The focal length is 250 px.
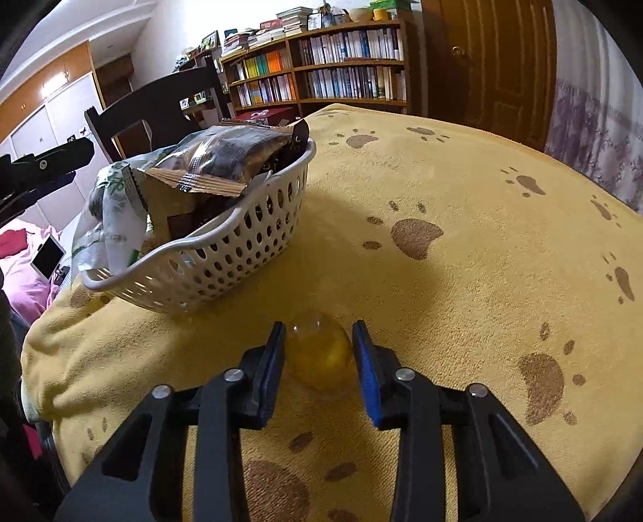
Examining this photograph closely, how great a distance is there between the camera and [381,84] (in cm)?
115.2

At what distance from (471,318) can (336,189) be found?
16.1 centimetres

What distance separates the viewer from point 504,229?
16.5cm

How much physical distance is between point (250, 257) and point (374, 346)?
0.086 meters

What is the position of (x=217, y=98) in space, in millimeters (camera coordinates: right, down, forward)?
(-306, -502, 575)

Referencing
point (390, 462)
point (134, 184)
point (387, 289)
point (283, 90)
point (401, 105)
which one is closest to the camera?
point (390, 462)

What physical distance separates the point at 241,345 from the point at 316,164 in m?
0.204

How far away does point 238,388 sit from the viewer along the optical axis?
0.072 metres

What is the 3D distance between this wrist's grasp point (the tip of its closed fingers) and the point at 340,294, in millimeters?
32

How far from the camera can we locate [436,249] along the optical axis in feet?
0.538

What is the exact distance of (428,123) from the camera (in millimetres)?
331

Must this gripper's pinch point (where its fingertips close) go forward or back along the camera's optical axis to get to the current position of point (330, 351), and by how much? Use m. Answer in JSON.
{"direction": "back", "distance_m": 0.022}

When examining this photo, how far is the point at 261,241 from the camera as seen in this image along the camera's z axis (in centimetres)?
14.0

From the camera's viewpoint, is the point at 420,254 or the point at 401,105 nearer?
the point at 420,254

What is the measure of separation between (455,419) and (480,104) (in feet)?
5.421

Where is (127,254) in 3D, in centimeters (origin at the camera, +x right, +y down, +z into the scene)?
(-9.6, -0.5, 9.7)

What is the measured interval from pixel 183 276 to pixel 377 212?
154 mm

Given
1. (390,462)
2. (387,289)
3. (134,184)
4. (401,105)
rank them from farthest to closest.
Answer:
1. (401,105)
2. (387,289)
3. (134,184)
4. (390,462)

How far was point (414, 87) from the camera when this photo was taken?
3.559 feet

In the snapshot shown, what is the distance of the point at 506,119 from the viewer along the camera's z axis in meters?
0.946

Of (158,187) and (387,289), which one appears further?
(387,289)

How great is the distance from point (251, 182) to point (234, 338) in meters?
0.093

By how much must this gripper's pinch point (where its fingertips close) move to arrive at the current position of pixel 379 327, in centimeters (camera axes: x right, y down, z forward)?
(3.3, -0.1, 0.5)

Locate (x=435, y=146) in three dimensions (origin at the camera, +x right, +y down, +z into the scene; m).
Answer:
(0.152, -0.155, 0.272)

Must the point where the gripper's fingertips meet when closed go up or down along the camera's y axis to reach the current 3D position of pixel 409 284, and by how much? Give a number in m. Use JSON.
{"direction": "up", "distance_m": 0.024}

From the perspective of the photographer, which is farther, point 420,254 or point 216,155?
point 420,254

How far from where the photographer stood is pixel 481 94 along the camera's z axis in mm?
952
